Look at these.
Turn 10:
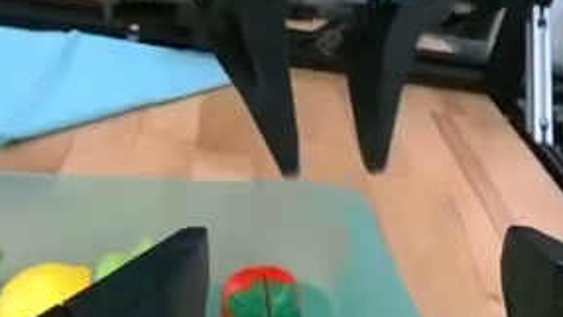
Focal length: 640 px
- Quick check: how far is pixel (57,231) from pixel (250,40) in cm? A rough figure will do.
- 16 centimetres
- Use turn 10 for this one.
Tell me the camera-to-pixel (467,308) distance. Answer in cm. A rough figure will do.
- The camera is 41 centimetres from pixel (467,308).
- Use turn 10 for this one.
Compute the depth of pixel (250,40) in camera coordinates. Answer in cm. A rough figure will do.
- About 26 centimetres from the camera.
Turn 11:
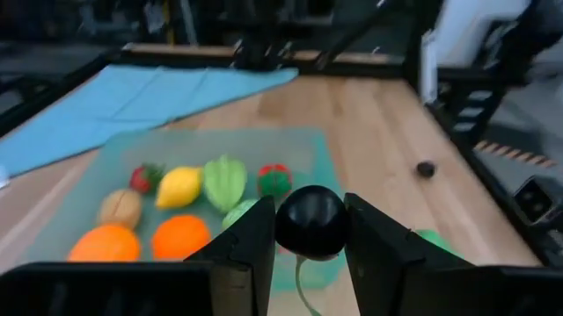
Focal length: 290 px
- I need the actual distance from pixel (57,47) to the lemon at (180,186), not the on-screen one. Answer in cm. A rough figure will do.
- Approximately 401 centimetres.
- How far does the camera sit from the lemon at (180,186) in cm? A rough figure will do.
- Its depth is about 32 centimetres.
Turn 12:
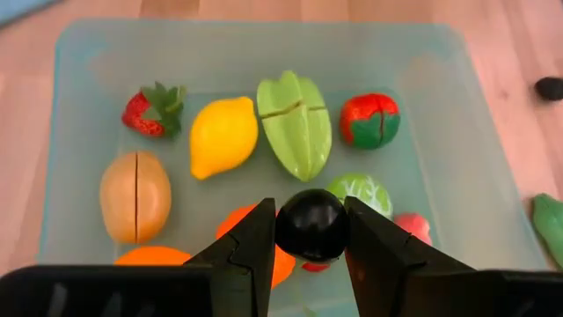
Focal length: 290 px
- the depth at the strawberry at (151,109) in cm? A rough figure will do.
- The depth is 18 centimetres.
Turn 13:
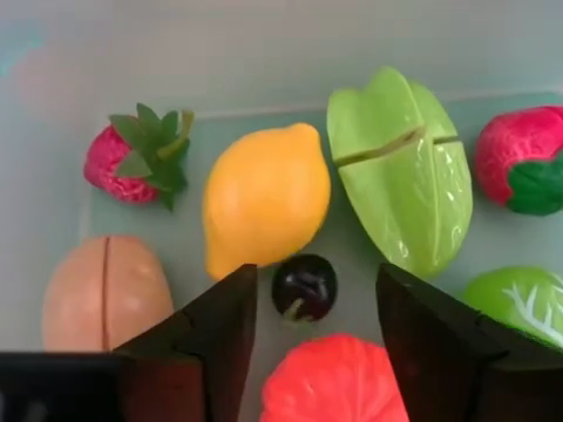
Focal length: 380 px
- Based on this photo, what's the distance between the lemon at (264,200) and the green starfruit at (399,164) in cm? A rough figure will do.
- I get 5 centimetres.
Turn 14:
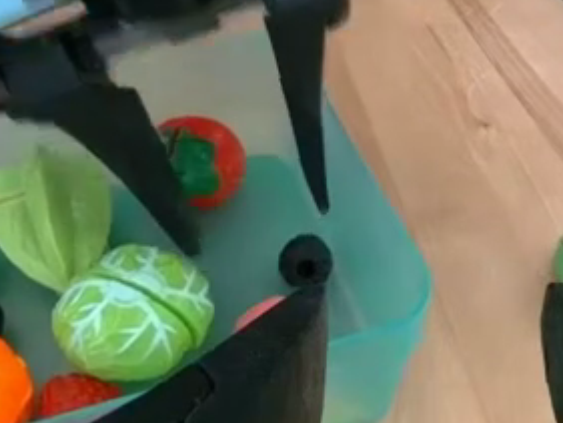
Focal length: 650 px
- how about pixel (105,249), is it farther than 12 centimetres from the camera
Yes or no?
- yes
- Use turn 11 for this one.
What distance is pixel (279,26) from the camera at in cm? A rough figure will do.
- Close to 62 centimetres.
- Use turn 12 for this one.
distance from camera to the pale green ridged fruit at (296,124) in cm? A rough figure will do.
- It's 19 centimetres away.
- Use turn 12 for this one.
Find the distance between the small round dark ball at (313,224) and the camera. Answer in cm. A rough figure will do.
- Close to 8 centimetres.
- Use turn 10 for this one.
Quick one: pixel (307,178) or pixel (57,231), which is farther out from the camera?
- Pixel (307,178) is deeper.
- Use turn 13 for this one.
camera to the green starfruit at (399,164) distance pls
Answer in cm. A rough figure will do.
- Roughly 13 centimetres.
